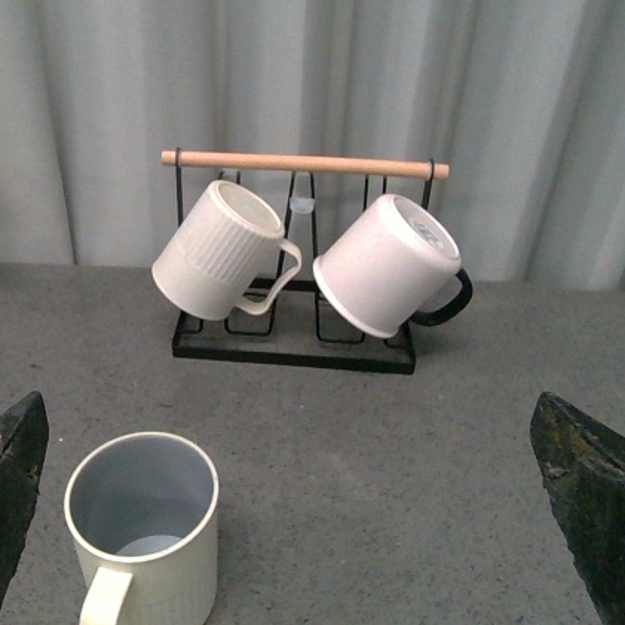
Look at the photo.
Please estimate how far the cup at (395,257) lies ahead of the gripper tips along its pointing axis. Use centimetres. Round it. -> I'd say 32 centimetres.
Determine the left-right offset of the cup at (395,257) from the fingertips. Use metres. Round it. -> Around 0.12 metres right.
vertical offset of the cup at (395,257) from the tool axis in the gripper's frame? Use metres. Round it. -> It's 0.15 metres down.
